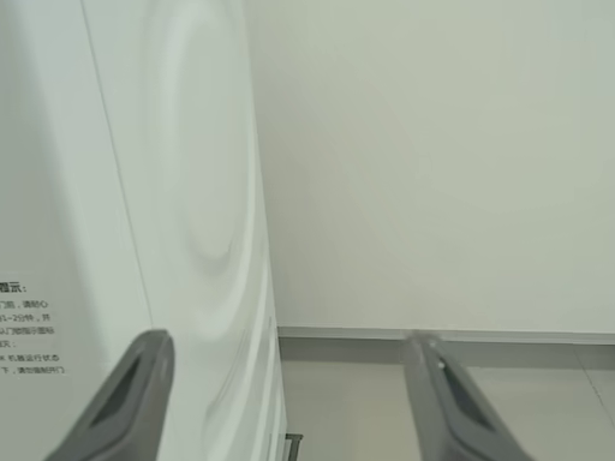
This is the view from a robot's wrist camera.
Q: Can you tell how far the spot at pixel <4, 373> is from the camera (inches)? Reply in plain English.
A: The spot at pixel <4, 373> lies at roughly 9 in from the camera.
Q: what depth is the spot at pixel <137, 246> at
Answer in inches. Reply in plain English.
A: The range from the camera to the spot at pixel <137, 246> is 11 in.
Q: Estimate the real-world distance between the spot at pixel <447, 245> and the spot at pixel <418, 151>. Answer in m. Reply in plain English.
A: The distance separating the spot at pixel <447, 245> and the spot at pixel <418, 151> is roughly 0.14 m.
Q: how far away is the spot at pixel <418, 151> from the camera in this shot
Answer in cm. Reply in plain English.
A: The spot at pixel <418, 151> is at a depth of 77 cm.
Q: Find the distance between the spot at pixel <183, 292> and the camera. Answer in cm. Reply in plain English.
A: Measured from the camera, the spot at pixel <183, 292> is 33 cm away.
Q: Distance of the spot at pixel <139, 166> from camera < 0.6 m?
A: yep
